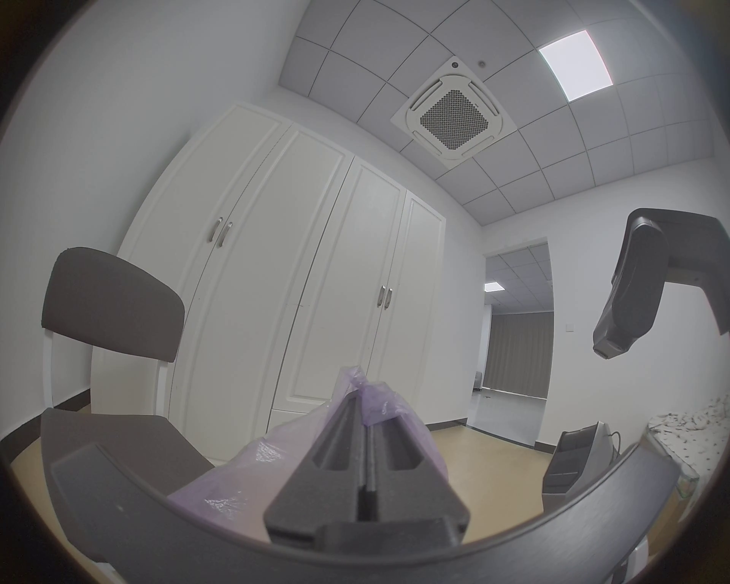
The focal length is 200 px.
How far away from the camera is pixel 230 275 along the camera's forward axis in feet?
2.151

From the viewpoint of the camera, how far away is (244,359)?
652 millimetres

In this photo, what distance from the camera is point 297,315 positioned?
77.4 cm

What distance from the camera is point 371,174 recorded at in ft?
3.411

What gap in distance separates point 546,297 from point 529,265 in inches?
81.43

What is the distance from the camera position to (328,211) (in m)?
0.887

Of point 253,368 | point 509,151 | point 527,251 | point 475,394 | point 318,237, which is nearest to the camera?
point 253,368

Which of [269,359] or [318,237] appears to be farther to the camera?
[318,237]

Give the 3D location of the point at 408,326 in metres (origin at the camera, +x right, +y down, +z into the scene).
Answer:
(0.237, 0.180, 1.058)

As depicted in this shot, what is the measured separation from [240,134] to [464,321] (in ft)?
8.598

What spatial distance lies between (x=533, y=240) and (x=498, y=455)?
2455 millimetres

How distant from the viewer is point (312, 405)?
29.63 inches

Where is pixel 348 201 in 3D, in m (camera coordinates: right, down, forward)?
(-0.082, -0.466, 0.947)

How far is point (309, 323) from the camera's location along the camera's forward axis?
79.5cm

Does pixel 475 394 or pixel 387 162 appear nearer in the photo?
pixel 387 162

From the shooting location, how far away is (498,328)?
5.570 m

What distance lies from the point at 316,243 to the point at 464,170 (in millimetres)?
2137

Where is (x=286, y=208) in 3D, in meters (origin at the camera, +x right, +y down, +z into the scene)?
(-0.342, -0.370, 0.786)

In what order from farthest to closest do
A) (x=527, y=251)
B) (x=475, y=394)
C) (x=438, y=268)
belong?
(x=475, y=394), (x=527, y=251), (x=438, y=268)

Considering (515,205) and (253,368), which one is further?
(515,205)

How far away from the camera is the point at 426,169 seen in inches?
82.60

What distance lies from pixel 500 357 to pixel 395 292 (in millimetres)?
6278

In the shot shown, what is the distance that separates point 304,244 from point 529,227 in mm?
2800
